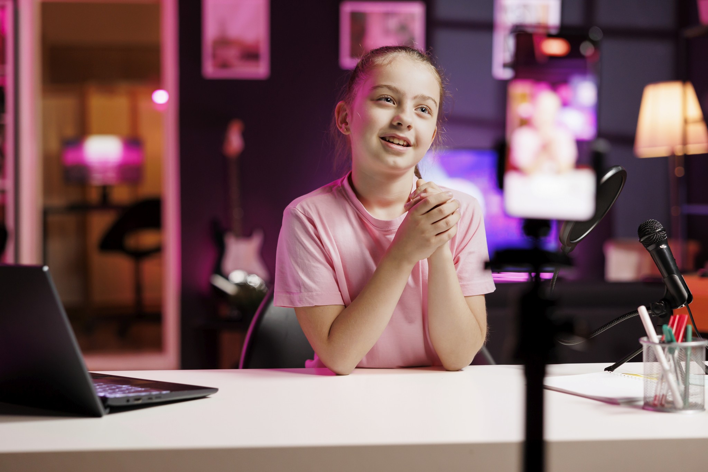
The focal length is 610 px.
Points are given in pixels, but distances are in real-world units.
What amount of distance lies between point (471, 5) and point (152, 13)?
3299mm

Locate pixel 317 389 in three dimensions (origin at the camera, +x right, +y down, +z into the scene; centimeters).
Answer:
(-5, 21, 83)

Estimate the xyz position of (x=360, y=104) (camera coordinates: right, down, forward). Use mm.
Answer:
(11, -243, 1133)

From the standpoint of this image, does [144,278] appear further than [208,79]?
Yes

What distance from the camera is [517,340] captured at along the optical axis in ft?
1.47

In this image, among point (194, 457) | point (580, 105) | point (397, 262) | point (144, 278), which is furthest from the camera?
point (144, 278)

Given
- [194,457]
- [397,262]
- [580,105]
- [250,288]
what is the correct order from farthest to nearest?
1. [250,288]
2. [397,262]
3. [194,457]
4. [580,105]

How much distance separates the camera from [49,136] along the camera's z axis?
224 inches

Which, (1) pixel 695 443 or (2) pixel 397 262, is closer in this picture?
(1) pixel 695 443

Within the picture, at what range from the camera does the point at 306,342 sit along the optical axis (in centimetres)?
130

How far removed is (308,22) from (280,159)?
3.09 feet

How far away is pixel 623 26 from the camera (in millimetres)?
4469

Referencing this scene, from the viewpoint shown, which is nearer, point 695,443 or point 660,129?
point 695,443

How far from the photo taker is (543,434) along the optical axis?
1.40ft

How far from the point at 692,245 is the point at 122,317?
4198 mm

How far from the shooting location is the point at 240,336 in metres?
3.31

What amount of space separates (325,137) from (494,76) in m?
1.31

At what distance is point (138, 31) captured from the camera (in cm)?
607

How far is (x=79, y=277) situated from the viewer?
19.0 feet

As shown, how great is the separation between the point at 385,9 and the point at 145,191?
122 inches

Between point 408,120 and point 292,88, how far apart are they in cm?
320

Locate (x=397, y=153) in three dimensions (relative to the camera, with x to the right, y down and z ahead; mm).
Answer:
(77, -147, 1089)

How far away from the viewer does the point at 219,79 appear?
408cm
